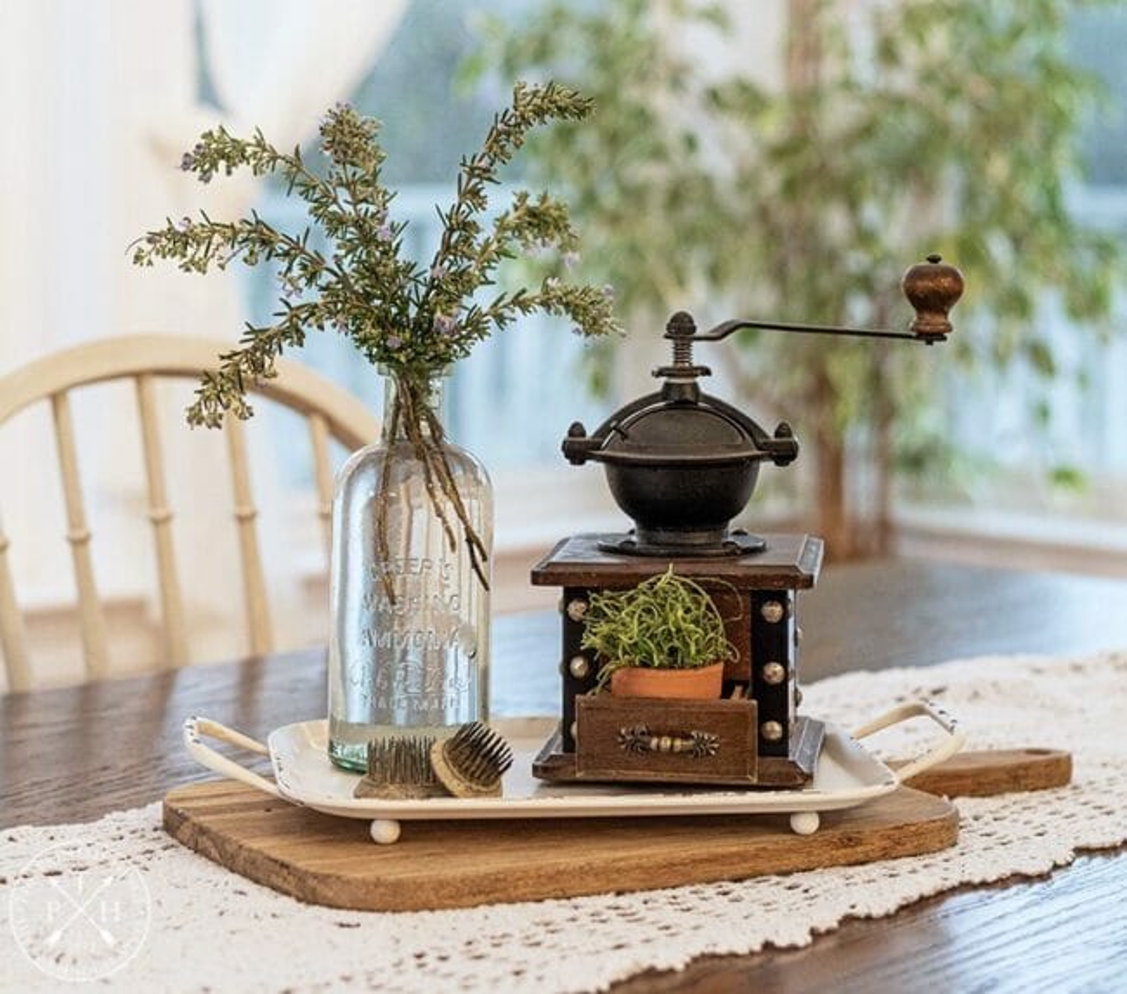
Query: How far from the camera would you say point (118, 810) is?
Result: 6.0 ft
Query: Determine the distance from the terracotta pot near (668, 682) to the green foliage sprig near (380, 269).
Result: 1.0 ft
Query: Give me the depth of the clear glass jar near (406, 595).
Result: 5.8 ft
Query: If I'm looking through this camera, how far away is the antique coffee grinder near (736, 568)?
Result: 5.8 ft
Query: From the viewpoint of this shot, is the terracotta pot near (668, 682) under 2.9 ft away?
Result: no
